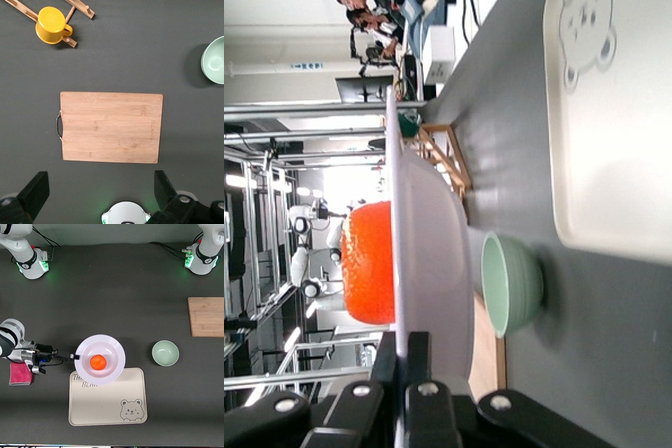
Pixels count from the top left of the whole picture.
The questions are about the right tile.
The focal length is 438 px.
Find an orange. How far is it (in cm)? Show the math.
Location: (369, 262)
Edge pixels: (364, 204), (370, 322)
Apparent size = sqrt((370 - 364)^2 + (322 - 204)^2) = 118 px
Physical size: about 5.9 cm
Distance from the camera = focal length * physical size / apparent size = 438 * 5.9 / 118 = 21.9 cm
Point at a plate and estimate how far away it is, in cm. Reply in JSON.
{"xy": [434, 264], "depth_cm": 16.8}
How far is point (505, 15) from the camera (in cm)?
65.9
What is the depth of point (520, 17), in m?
0.593
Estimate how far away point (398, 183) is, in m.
0.164
